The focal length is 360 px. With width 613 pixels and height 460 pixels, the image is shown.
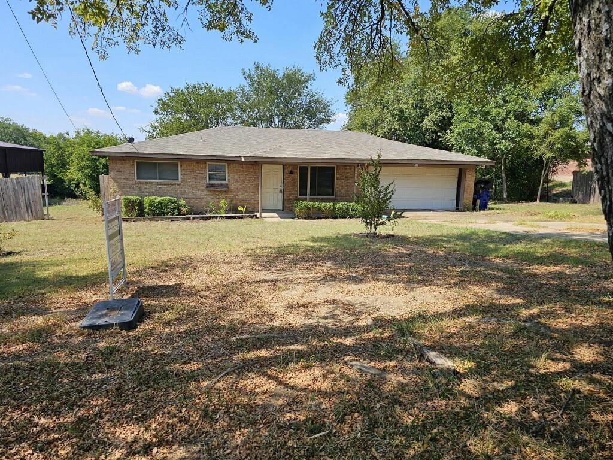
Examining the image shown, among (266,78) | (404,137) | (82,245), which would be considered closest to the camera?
(82,245)

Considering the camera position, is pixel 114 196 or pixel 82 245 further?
pixel 114 196

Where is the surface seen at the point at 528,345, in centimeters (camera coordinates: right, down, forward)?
(195, 101, 316)

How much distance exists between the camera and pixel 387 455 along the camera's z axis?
77.9 inches

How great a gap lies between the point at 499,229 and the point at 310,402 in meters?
10.6

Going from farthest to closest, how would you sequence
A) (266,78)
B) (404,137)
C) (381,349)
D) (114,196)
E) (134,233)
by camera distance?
(266,78) > (404,137) > (114,196) > (134,233) > (381,349)

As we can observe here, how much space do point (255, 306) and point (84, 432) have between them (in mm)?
2425

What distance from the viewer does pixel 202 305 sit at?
14.8 ft

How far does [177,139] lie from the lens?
1709cm

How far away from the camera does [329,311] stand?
4.30 m

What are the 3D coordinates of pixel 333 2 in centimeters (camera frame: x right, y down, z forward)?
(55, -466, 734)

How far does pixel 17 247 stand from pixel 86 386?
763cm

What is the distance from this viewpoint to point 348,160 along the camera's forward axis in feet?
50.5

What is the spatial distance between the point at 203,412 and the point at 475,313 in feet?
10.1

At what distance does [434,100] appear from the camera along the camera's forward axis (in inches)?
1038

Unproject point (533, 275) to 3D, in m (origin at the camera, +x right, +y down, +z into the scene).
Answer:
(3.57, 0.72, 5.64)

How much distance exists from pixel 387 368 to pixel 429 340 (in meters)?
0.69

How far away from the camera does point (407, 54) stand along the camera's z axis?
9297mm

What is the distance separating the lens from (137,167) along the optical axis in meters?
15.1

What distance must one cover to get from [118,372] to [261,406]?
130cm

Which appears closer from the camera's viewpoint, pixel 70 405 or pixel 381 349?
pixel 70 405

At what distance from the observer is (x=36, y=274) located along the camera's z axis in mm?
5918

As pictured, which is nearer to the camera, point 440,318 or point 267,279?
point 440,318
